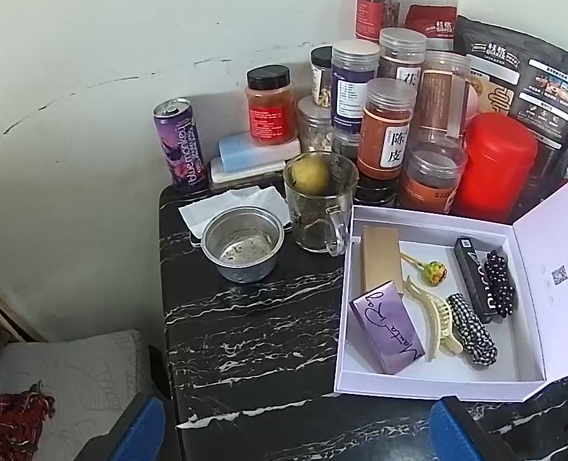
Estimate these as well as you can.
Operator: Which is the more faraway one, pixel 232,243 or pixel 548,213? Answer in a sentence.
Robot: Of pixel 232,243 and pixel 548,213, the one sitting further away is pixel 232,243.
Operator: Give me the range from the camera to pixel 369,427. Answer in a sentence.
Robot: In camera coordinates, pixel 369,427 has a depth of 13.6 inches.
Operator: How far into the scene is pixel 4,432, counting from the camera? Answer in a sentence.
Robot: From the lens, pixel 4,432 is about 21.5 inches away.
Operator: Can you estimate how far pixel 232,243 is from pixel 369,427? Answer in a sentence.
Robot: From pixel 369,427 to pixel 232,243 it is 11.4 inches.
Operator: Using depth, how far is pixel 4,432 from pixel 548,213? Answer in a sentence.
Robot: Taking depth into account, pixel 4,432 and pixel 548,213 are 39.4 inches apart.
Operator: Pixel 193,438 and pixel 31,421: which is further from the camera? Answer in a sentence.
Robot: In this photo, of pixel 193,438 and pixel 31,421, the more distant one is pixel 31,421.
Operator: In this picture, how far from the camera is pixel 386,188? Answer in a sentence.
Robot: The range from the camera to pixel 386,188 is 18.7 inches.
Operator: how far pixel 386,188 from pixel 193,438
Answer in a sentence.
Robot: The Euclidean distance from pixel 386,188 to pixel 193,438 measures 14.6 inches.
